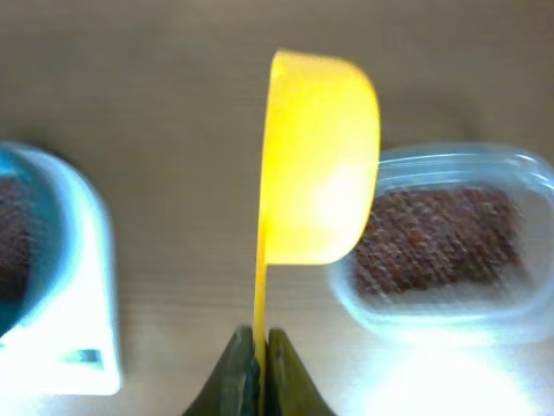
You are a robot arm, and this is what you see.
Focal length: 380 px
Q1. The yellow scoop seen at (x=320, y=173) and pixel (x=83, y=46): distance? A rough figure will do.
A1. 0.32 m

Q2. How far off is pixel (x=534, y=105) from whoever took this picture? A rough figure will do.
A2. 0.32 m

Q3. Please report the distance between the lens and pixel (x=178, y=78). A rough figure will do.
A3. 0.33 m

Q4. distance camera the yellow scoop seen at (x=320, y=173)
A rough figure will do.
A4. 0.10 m

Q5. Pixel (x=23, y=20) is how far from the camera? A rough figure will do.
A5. 0.33 m

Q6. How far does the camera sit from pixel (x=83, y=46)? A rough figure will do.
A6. 0.33 m

